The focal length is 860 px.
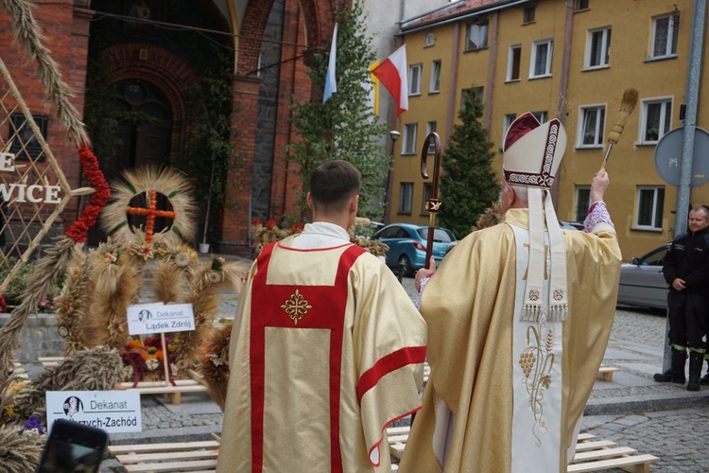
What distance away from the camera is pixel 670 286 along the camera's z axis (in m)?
8.98

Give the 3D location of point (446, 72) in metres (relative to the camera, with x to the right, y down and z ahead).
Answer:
(3.98, -7.08, 36.97)

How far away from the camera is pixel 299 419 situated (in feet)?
11.4

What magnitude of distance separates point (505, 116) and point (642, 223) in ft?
25.9

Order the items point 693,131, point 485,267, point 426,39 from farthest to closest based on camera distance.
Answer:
point 426,39, point 693,131, point 485,267

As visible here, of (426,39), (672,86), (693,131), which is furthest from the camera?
(426,39)

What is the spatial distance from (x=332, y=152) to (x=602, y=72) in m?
17.7

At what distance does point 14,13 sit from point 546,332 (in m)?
3.03

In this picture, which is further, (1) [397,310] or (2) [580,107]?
(2) [580,107]

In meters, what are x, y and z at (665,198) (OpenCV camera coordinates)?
(9.78, -1.20, 26.89)

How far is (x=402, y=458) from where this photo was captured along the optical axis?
4387mm

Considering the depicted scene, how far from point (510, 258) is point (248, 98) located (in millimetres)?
15548

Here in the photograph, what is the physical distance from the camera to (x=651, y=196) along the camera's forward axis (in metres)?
27.9

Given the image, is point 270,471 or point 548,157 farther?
point 548,157

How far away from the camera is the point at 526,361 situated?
4.17 m

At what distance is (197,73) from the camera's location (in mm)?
19719

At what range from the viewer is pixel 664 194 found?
27.3 meters

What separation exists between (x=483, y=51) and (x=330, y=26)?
20270mm

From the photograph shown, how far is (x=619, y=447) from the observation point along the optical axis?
610 centimetres

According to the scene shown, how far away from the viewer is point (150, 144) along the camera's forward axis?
2002 centimetres

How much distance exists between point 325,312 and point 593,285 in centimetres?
161

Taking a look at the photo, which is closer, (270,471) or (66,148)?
(270,471)

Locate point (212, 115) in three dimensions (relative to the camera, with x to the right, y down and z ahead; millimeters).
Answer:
(-3237, -2742, 19484)
